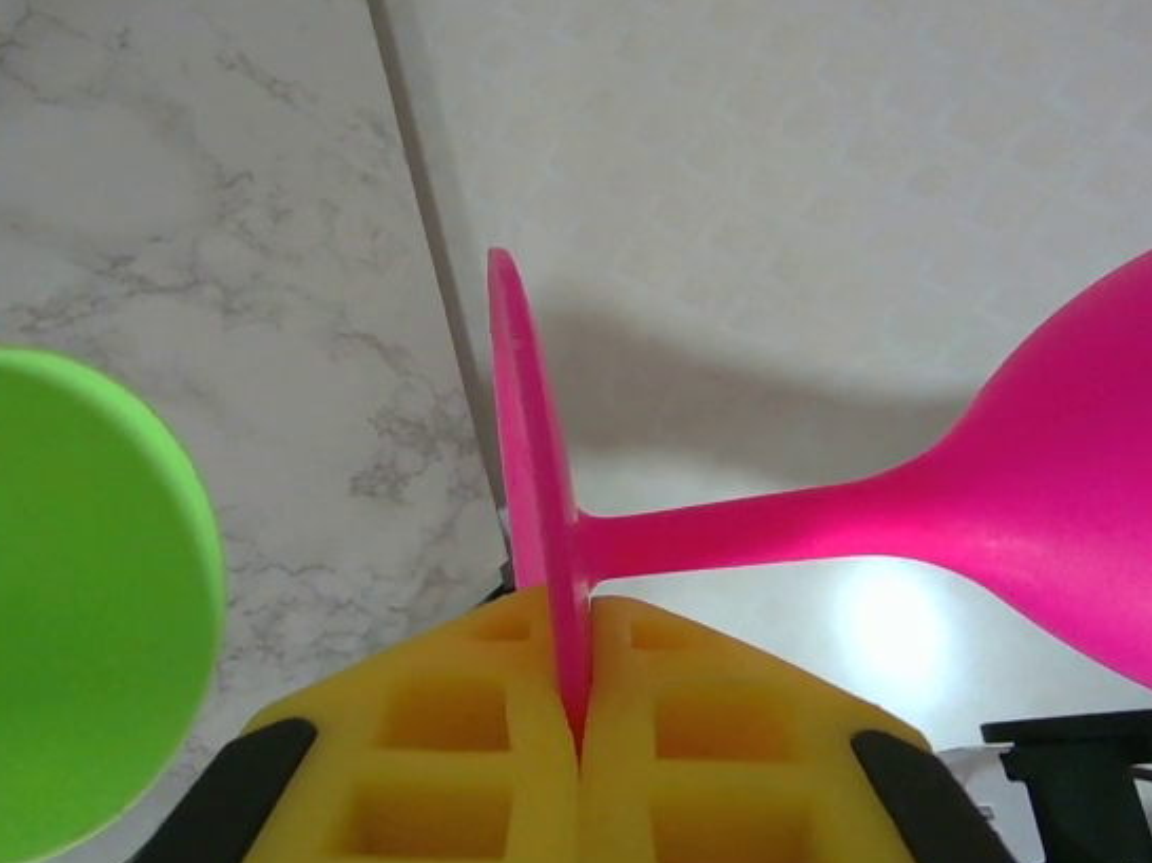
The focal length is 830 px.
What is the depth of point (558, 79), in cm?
67.9
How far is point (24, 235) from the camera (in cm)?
33.2
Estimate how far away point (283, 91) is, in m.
0.53
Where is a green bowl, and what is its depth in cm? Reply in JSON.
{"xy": [62, 537], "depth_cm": 15.9}
